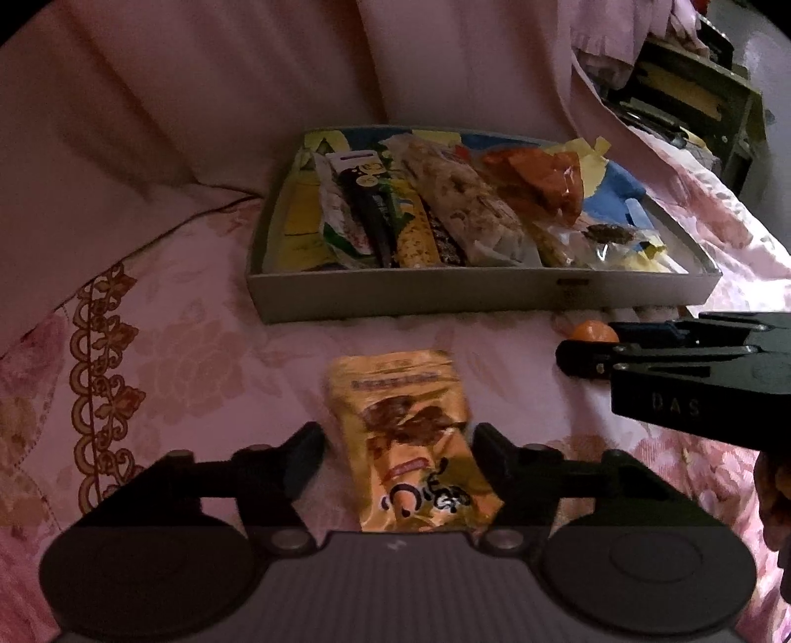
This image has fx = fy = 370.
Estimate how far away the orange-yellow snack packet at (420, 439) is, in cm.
15.4
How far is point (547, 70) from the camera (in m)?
0.324
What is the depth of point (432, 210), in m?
0.223
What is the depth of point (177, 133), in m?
0.247
